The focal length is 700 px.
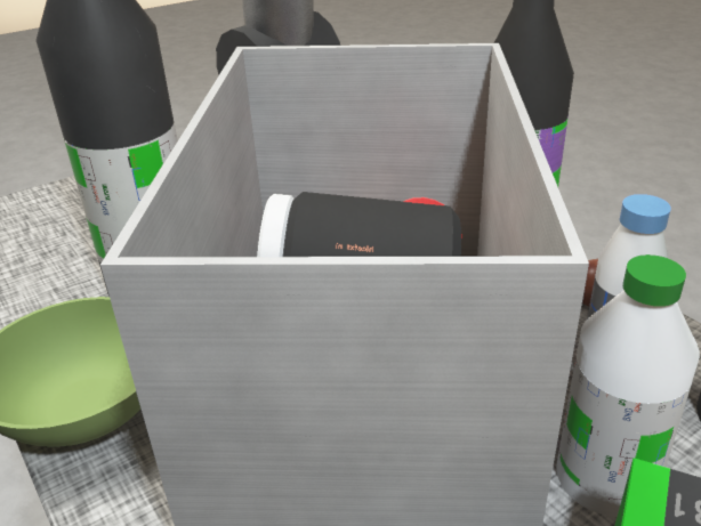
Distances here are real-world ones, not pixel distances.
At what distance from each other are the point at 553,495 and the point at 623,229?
7.10 inches

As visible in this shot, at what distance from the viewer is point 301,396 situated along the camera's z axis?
331mm

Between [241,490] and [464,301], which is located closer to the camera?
[464,301]

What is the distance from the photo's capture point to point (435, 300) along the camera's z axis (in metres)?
0.30

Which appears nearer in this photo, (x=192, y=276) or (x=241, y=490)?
(x=192, y=276)

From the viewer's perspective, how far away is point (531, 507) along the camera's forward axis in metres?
0.37

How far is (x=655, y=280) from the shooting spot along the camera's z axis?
1.192 feet

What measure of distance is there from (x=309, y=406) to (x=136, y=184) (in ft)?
1.02

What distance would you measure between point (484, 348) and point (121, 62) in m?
0.36

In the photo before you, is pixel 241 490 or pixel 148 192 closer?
pixel 148 192

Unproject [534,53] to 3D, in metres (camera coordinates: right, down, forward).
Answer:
(0.143, -0.163, 0.540)

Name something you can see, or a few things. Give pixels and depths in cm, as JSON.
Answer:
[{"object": "bowl", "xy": [54, 375], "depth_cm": 55.4}, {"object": "bottle", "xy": [103, 81], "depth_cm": 52.1}]

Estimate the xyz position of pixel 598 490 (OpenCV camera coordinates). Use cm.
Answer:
(15.2, 13.9, 42.8)

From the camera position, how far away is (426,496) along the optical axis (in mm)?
367

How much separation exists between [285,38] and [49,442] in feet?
1.64

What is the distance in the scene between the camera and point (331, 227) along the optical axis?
0.41 m

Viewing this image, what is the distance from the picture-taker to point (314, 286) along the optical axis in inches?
11.62

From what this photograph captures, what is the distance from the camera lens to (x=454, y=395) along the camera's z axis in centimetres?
32.6
